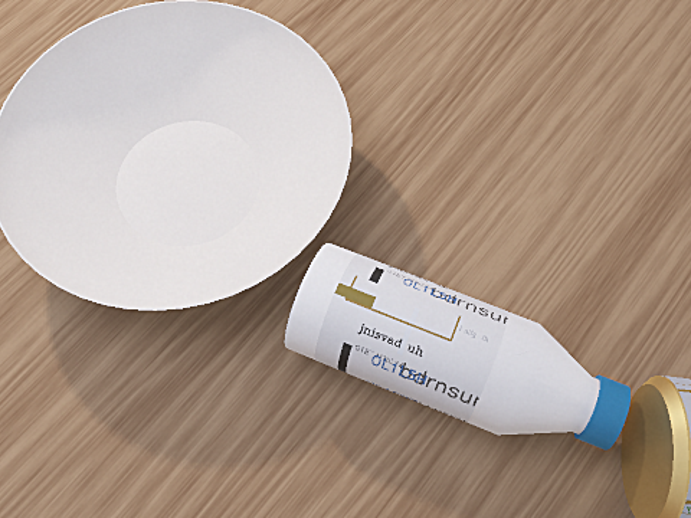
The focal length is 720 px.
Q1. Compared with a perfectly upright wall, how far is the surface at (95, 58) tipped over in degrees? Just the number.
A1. 46

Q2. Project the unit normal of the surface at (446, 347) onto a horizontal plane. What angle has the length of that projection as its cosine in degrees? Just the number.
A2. 75

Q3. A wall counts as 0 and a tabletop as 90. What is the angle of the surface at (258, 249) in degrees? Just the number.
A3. 54

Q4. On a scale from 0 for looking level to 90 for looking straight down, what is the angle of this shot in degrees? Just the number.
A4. 67

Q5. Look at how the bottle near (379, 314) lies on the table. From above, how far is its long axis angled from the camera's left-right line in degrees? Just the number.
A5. 23

